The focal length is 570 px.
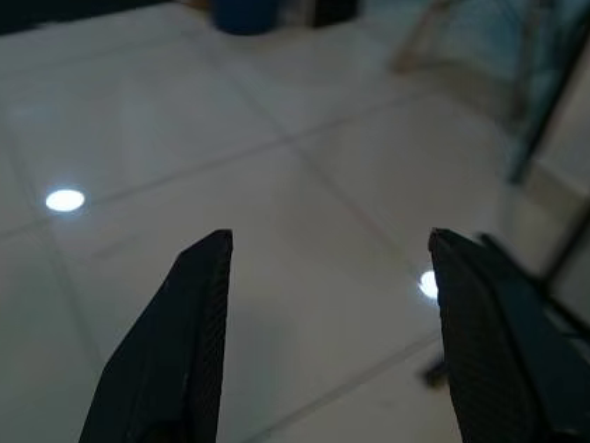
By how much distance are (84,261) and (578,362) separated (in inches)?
41.21

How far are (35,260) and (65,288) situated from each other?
0.087m

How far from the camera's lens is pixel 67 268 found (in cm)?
102.4

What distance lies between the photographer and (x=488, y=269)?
0.088m

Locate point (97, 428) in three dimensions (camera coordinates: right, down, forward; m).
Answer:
(-0.024, 0.025, 0.070)

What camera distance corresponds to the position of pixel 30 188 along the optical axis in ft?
3.755

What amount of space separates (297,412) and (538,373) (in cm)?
87.1

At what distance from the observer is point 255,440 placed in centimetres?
87.4

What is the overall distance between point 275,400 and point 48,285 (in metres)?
0.444

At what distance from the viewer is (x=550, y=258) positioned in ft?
3.745

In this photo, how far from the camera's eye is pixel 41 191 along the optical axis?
3.745 ft

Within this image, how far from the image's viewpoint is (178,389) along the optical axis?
2.81 inches

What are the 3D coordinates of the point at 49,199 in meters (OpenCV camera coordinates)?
(-0.493, -0.044, 1.129)

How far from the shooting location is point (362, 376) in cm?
94.7

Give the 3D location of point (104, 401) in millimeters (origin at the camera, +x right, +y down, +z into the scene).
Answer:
(-24, 22, 72)

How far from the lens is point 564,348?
80 millimetres
